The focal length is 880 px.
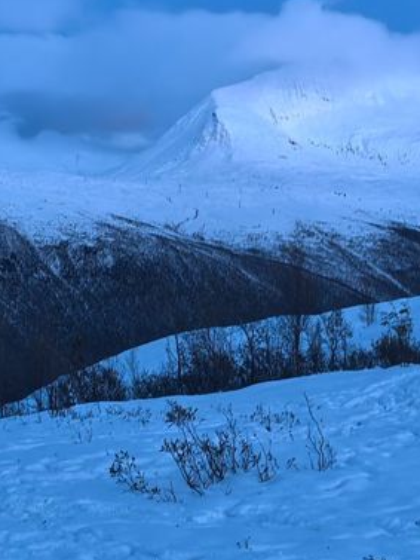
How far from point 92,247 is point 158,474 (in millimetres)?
67608

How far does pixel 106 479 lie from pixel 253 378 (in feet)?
50.0

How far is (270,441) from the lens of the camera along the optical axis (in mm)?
12778

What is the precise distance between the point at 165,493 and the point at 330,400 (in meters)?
5.98

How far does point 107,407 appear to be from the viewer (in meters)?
19.5

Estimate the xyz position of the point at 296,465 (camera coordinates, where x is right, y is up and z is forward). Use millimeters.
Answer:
(1099, -2350, 11127)

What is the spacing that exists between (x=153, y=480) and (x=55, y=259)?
65.2 m

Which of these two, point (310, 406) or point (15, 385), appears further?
point (15, 385)

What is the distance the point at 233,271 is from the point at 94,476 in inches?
2587

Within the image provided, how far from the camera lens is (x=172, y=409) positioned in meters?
17.0

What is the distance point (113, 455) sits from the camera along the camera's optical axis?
43.4 ft

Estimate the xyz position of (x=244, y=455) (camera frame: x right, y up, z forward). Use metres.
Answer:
(0.45, -2.24, 11.32)

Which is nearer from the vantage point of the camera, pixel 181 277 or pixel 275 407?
pixel 275 407

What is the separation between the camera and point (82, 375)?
29467 millimetres

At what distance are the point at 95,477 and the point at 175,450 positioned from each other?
1.10m

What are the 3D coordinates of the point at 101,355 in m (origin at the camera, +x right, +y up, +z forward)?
(-7.35, -5.20, 61.79)

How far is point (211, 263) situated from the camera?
259 ft

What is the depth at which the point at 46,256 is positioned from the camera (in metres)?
75.6

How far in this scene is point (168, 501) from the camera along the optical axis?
33.8 feet

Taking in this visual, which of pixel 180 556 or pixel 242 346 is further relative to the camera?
pixel 242 346

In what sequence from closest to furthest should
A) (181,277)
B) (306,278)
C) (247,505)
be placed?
(247,505) < (306,278) < (181,277)

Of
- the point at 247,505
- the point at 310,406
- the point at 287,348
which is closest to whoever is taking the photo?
the point at 247,505

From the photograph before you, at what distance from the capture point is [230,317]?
64422mm
